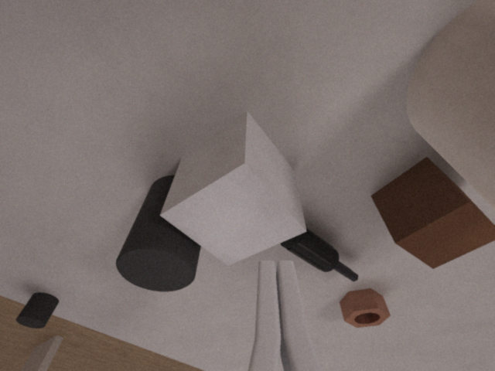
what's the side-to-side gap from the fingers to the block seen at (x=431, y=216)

Close to 89 mm right.

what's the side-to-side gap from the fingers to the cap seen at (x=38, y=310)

Close to 227 mm left.

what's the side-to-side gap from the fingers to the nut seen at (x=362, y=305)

Close to 98 mm right.

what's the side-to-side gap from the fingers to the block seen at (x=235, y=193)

Close to 18 mm left.

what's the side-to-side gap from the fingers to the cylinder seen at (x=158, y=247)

Close to 57 mm left.

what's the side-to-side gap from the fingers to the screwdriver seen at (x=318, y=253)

Close to 40 mm right.

